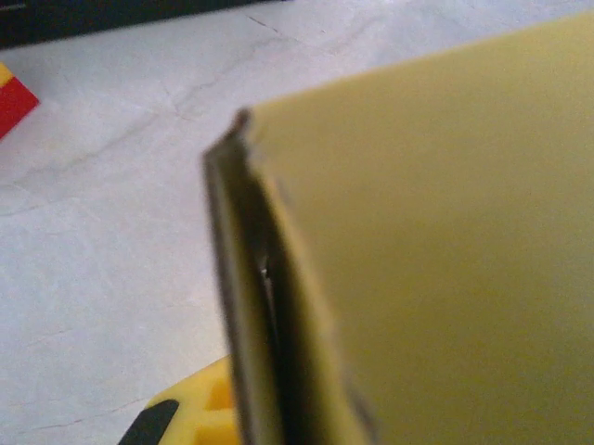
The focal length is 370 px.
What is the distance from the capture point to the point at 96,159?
0.17 m

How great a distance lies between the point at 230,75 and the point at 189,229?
82 mm

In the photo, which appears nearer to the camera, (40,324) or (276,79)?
(40,324)

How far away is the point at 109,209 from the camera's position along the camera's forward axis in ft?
0.53

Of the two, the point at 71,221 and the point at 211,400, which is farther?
the point at 71,221

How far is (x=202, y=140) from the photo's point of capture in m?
0.17

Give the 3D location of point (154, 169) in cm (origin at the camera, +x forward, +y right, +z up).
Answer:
(16.7, -6.3, 2.5)

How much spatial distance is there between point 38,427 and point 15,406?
0.041 ft

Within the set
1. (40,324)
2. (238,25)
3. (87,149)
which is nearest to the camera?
(40,324)

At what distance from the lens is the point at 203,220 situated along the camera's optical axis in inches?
6.37

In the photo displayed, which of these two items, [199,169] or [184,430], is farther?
[199,169]

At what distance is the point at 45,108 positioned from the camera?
0.17 meters

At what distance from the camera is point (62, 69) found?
7.04 inches

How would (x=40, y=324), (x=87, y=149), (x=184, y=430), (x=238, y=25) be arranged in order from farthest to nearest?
(x=238, y=25), (x=87, y=149), (x=40, y=324), (x=184, y=430)

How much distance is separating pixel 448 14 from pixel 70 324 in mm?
245

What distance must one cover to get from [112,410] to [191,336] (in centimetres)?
4.0

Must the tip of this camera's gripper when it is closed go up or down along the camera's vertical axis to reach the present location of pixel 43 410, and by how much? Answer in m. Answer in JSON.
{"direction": "down", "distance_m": 0.036}

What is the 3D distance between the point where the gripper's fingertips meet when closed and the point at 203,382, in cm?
3.0

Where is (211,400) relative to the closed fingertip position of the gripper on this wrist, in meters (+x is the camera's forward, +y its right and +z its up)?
(-0.026, -0.016, 0.002)

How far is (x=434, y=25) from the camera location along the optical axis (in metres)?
0.20

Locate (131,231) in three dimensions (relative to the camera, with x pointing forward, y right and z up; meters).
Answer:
(0.159, -0.070, -0.003)

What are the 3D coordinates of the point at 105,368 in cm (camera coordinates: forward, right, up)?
(14.3, -7.4, -5.7)

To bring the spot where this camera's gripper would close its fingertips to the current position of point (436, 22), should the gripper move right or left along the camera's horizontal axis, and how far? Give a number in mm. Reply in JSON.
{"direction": "right", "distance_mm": 79}

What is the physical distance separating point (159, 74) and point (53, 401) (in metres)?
0.15

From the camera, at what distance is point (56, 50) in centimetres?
18.2

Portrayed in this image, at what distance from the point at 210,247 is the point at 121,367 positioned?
5.9 cm

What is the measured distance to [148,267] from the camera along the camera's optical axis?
0.15m
